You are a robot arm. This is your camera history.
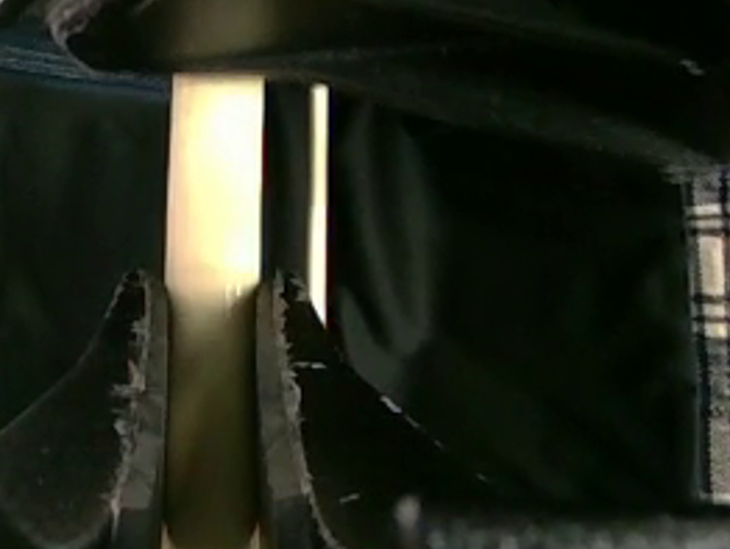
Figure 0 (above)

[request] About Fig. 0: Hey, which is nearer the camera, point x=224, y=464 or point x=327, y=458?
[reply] Point x=327, y=458.
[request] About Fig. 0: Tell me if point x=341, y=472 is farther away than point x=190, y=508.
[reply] No.
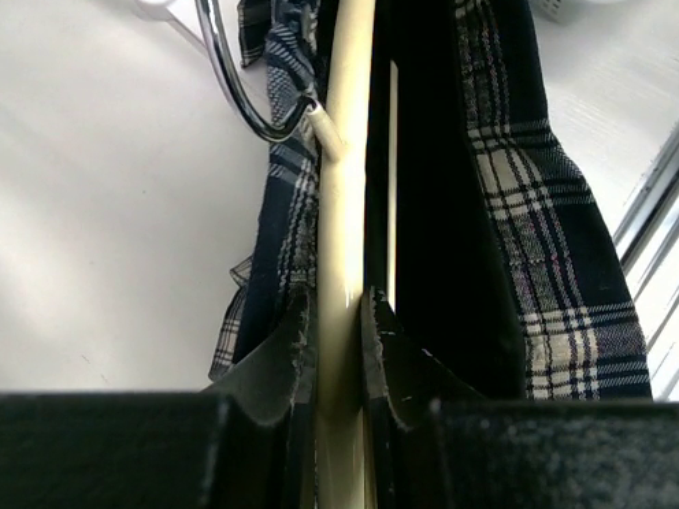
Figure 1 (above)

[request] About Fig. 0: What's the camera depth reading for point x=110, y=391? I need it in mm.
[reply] 99 millimetres.
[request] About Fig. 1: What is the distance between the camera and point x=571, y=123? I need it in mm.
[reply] 477 millimetres.
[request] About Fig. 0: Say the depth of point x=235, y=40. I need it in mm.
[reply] 123 millimetres.
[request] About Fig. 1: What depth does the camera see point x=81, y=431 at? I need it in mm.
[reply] 34 millimetres.
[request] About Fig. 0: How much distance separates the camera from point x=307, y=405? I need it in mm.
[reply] 98 millimetres.
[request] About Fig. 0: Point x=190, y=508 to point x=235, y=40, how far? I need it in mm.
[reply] 53 millimetres.
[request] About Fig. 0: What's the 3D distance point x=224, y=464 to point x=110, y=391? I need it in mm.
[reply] 26 millimetres.
